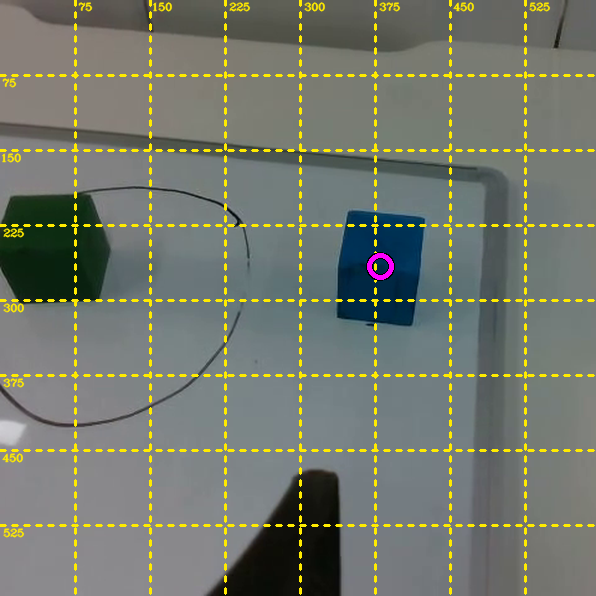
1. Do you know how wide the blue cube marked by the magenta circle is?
Something like 0.048 m.
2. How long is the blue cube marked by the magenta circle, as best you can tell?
I make the blue cube marked by the magenta circle about 0.071 m.
